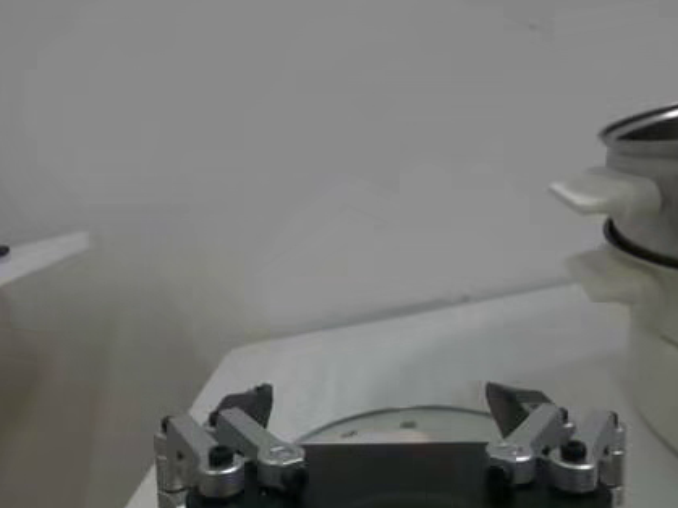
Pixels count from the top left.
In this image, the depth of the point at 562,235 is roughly 70.0 centimetres.
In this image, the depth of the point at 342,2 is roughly 66.3 centimetres.
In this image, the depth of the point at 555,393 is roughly 47.0 centimetres.
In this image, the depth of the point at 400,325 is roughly 70.1 centimetres.
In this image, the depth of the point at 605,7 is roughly 62.8 centimetres.
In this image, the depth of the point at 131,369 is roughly 82.8 centimetres.
